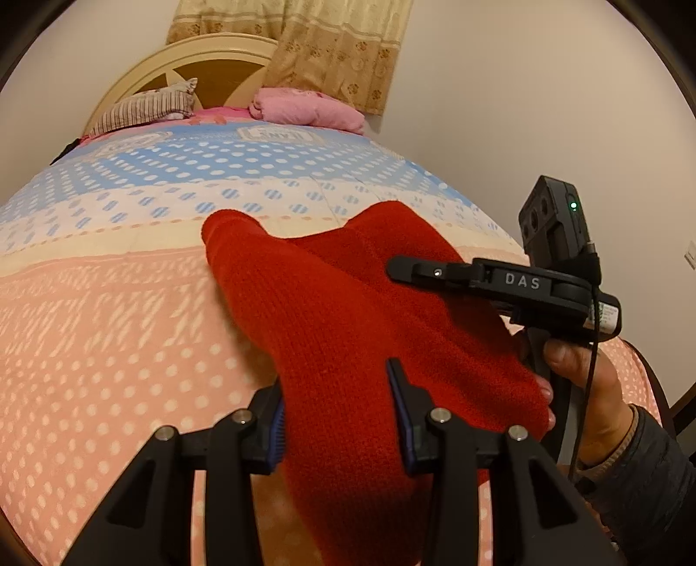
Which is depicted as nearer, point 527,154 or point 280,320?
point 280,320

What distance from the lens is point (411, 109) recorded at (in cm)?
160.6

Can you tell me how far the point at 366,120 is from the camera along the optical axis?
1608 millimetres

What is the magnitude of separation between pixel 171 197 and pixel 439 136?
199.7 cm

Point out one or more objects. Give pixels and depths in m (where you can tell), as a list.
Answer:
- headboard (183, 57)
- dotted bedspread (109, 331)
- red knit garment (348, 314): 0.124 m

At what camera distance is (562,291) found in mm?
105

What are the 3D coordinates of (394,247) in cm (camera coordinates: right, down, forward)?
(4.0, -3.6, 18.9)

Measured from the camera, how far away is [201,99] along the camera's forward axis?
3.599 feet

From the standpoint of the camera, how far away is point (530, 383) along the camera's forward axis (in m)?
0.12

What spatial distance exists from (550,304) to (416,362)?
81 mm

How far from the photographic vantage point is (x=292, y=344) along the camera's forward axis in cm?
10.8

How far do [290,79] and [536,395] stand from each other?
1783mm

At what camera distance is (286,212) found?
0.38 metres

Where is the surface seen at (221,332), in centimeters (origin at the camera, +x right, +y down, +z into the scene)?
(-10.0, 3.0, 20.9)

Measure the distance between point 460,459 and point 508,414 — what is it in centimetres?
8.9

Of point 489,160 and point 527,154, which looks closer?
point 527,154

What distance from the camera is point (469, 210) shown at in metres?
0.64

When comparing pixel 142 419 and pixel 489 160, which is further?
pixel 489 160
